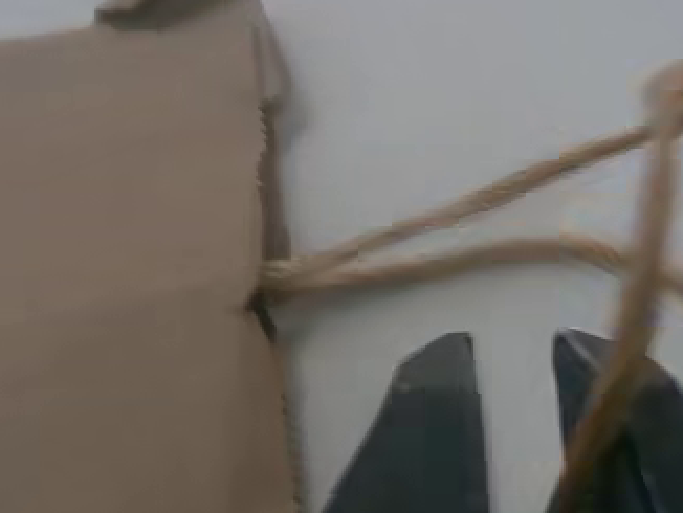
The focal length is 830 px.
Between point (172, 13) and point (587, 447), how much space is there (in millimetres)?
152

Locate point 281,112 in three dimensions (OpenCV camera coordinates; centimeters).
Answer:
(-1.2, -3.0, 17.5)

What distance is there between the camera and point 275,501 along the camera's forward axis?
0.123m

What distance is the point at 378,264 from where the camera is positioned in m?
0.143

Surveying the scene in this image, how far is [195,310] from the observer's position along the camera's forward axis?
0.135 m

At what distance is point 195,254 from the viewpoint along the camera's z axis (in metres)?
0.144

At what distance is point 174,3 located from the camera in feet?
0.635

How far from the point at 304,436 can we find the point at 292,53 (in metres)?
0.091

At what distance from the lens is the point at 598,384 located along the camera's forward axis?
0.071 meters

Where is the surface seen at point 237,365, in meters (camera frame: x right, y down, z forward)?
(-0.016, 0.017, 0.132)

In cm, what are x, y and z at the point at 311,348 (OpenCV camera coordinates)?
(-0.5, 1.6, 13.9)

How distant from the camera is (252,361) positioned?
0.133 m

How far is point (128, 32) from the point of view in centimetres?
19.1

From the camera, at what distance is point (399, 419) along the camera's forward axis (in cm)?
7.0

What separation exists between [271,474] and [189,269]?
0.124 ft

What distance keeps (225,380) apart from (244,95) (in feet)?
0.215
